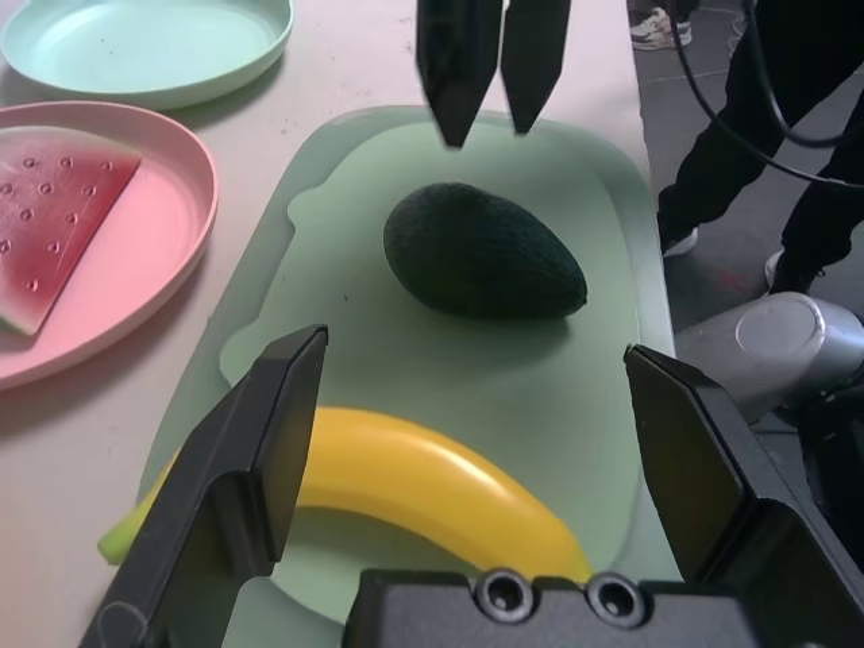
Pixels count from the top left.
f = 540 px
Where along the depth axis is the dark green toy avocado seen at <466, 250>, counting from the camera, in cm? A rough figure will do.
It's about 23 cm away.
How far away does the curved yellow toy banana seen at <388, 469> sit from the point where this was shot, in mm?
Looks like 180 mm.
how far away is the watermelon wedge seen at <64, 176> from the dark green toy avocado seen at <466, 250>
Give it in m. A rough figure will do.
About 0.22 m.
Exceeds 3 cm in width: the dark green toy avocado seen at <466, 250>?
Yes
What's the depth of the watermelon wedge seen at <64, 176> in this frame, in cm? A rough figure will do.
The watermelon wedge seen at <64, 176> sits about 28 cm away.
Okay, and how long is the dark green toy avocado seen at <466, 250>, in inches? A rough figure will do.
Estimated 3 in.
